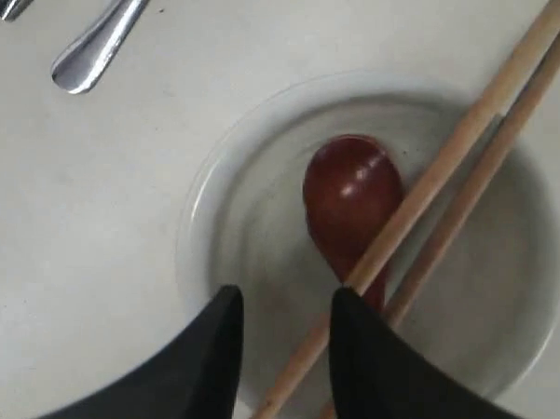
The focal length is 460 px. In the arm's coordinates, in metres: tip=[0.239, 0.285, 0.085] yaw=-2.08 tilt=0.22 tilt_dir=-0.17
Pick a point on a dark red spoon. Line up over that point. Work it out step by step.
Dark red spoon: at (352, 182)
Going straight down, the gripper lands at: (288, 252)
Gap right in the picture: about 0.024 m
Gap up in the picture: about 0.034 m
Picture right, in the arm's axes = (cos(yaw), sin(yaw)) = (cos(-2.08), sin(-2.08)) = (-0.487, -0.873)
Picture up, in the arm's axes = (-sin(yaw), cos(yaw)) = (0.873, -0.487)
Move = gap right * picture right + gap up * picture up = 0.024 * (-0.487, -0.873) + 0.034 * (0.873, -0.487) = (0.018, -0.038) m
New position = tip + move = (0.239, 0.285) + (0.018, -0.038) = (0.257, 0.247) m
Distance to move = sqrt(0.018^2 + (-0.038)^2) = 0.042 m
Lined up before the move (within 0.02 m)? 0.042 >= 0.02, so no
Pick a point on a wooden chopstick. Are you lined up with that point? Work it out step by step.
Wooden chopstick: at (501, 88)
Going straight down, the gripper lands at: (288, 252)
Gap right in the picture: about 0.086 m
Gap up in the picture: about 0.072 m
Picture right, in the arm's axes = (cos(yaw), sin(yaw)) = (cos(-2.08), sin(-2.08)) = (-0.487, -0.873)
Picture up, in the arm's axes = (-sin(yaw), cos(yaw)) = (0.873, -0.487)
Move = gap right * picture right + gap up * picture up = 0.086 * (-0.487, -0.873) + 0.072 * (0.873, -0.487) = (0.021, -0.110) m
New position = tip + move = (0.239, 0.285) + (0.021, -0.110) = (0.260, 0.175) m
Distance to move = sqrt(0.021^2 + (-0.110)^2) = 0.112 m
Lined up (within 0.02 m)? 0.112 >= 0.02, so no
